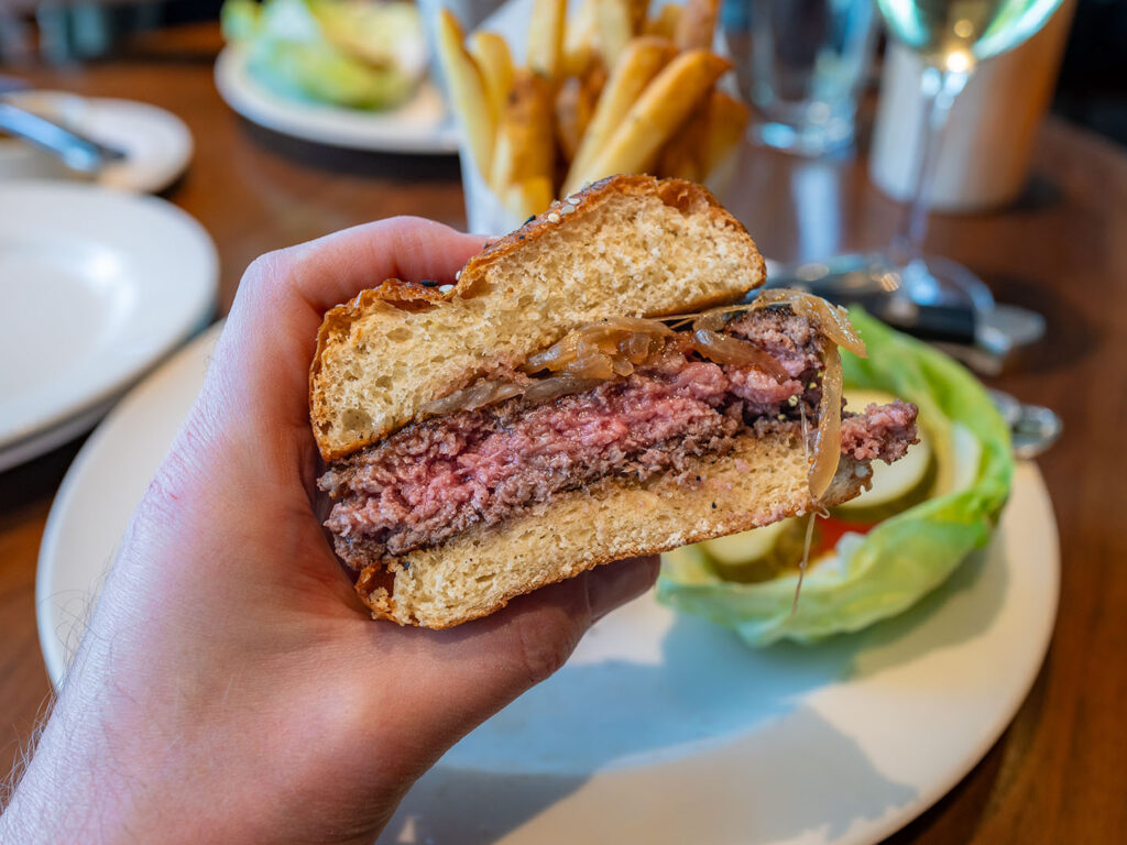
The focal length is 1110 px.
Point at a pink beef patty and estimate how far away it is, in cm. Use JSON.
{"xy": [584, 439], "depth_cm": 22.2}
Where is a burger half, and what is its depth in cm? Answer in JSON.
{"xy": [580, 406], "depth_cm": 22.8}
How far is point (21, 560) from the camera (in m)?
0.302
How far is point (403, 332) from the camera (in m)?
0.218
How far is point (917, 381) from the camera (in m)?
0.319
